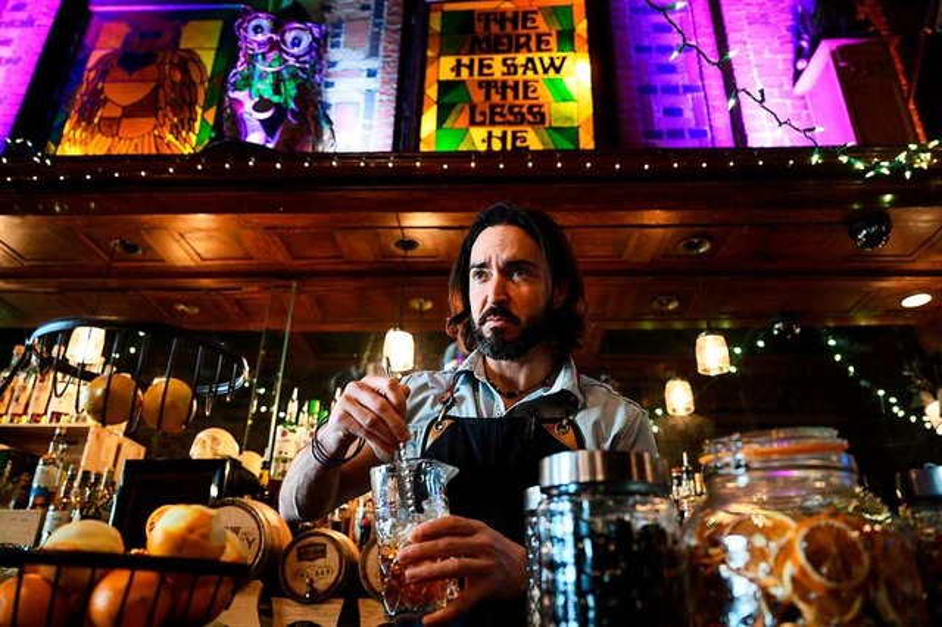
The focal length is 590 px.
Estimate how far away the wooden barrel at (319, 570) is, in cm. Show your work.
Edge pixels: (280, 566), (357, 566)
True span ≈ 27.7 cm
Span in pixels = 357 - 280 = 77 px
Distance from the camera = focal length × true span / span in pixels = 590 × 27.7 / 77 = 212.2 cm
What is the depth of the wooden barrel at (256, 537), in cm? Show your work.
Edge pixels: (225, 498), (270, 571)
True span ≈ 29.3 cm
Span in pixels = √((270 - 225)² + (571 - 498)²) = 86 px
Distance from the camera = focal length × true span / span in pixels = 590 × 29.3 / 86 = 201.0 cm
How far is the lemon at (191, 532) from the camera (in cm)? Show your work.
Edge pixels: (146, 531), (226, 532)
True span ≈ 11.0 cm
Span in pixels = √((226 - 146)² + (532 - 531)²) = 80 px
Distance from the camera = focal length × true span / span in pixels = 590 × 11.0 / 80 = 81.1 cm
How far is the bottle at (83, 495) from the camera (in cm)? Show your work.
Edge pixels: (84, 470), (76, 521)
True span ≈ 34.7 cm
Span in pixels = √((84 - 76)² + (521 - 470)²) = 52 px
Distance from the camera = focal length × true span / span in pixels = 590 × 34.7 / 52 = 393.7 cm
